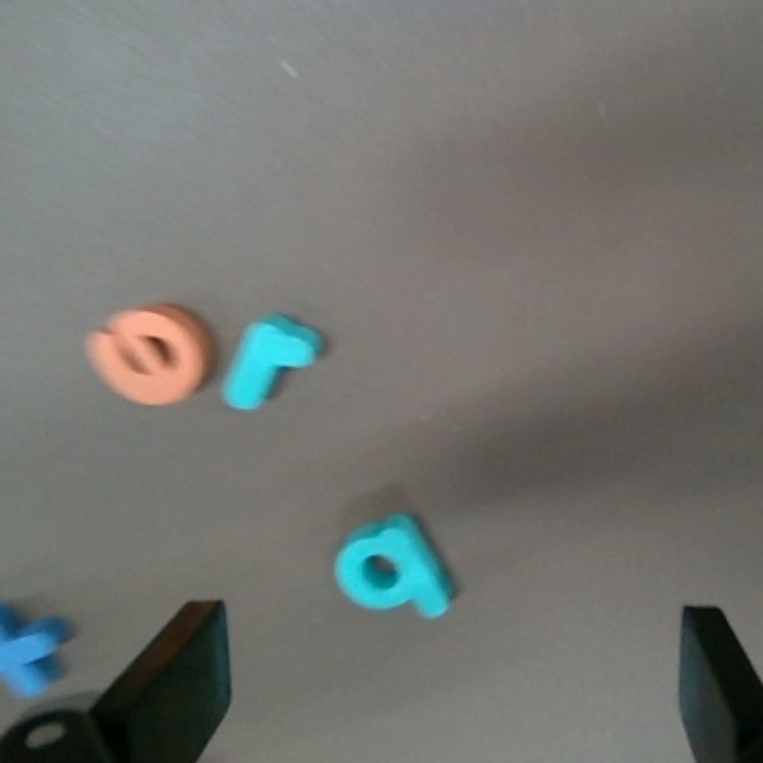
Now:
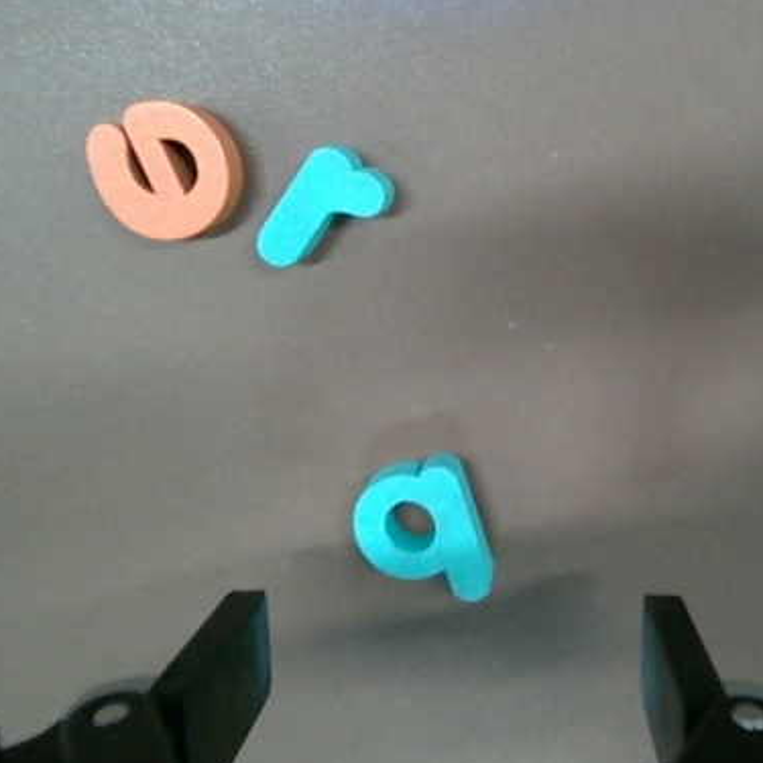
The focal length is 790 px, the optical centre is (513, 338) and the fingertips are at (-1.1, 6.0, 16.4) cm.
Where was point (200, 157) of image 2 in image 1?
[171, 344]
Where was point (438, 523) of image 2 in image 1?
[401, 566]
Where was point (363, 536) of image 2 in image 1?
[345, 585]
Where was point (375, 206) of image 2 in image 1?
[304, 358]
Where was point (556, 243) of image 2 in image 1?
[445, 356]
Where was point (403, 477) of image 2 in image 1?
[368, 538]
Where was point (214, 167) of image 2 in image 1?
[183, 349]
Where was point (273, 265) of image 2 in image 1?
[240, 409]
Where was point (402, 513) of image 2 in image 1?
[373, 563]
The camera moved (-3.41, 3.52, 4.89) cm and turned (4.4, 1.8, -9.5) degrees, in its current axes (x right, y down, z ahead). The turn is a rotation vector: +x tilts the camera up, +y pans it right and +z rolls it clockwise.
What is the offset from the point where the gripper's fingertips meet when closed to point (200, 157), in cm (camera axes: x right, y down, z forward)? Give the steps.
In image 1: (171, 344)
Lens distortion: small
Corrected for the turn = (171, 344) rotated by (-4.4, -1.8, 9.5) degrees = (140, 345)
Parallax in y = 345 - 157 = 188 px
Pixels from centre = 345 - 338 = 7 px
Depth = (focal length * move down - pixels from centre * move ahead) / parallax = (790 * 3.52 - 7 * 4.89) / 188 = (2780.8 - 34.23) / 188 = 2746.57 / 188 = 14.6 cm
Right of the camera = (x - centre x) * depth / focal length = (200 - 513) * 14.6 / 790 = -5.8 cm
Down from the camera = (y - centre y) * depth / focal length = (157 - 338) * 14.6 / 790 = -3.3 cm
Offset = (right, down, depth) - fingertips = (-5.8, -3.3, 14.6) - (-1.1, 6.0, 16.4) = (-4.7, -9.3, -1.8) cm
Between the fingers? no
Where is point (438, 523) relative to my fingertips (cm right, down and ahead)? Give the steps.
In image 1: (401, 566)
Lens distortion: small
Corrected for the turn = (401, 566) rotated by (-4.4, -1.8, 9.5) degrees = (330, 610)
Parallax in x = 330 - 438 = -108 px
Pixels from centre = 330 - 513 = -183 px
Depth = (focal length * move right - pixels from centre * move ahead) / parallax = (790 * (-3.41) - (-183) * 4.89) / (-108) = (-2693.9 - (-894.87)) / (-108) = -1799.03 / (-108) = 16.7 cm
Right of the camera = (x - centre x) * depth / focal length = (438 - 513) * 16.7 / 790 = -1.6 cm
Down from the camera = (y - centre y) * depth / focal length = (523 - 338) * 16.7 / 790 = 3.9 cm
Offset = (right, down, depth) - fingertips = (-1.6, 3.9, 16.7) - (-1.1, 6.0, 16.4) = (-0.5, -2.1, 0.3) cm
Between the fingers? no
